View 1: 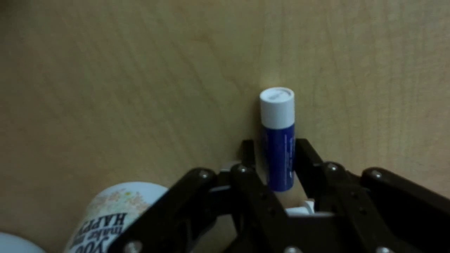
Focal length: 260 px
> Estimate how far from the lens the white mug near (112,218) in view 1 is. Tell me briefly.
Its depth is about 148 millimeters.
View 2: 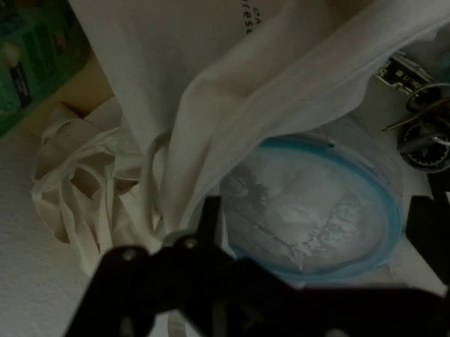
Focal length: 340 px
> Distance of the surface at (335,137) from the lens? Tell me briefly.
Close to 210 millimeters.
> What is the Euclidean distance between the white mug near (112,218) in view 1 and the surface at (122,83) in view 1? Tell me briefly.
My estimate is 77 millimeters.
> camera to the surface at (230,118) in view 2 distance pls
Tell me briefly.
The camera is 152 millimeters from the surface at (230,118) in view 2.
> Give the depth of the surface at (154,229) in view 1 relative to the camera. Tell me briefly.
Roughly 86 millimeters.
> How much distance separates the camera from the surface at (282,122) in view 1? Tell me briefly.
Roughly 145 millimeters.
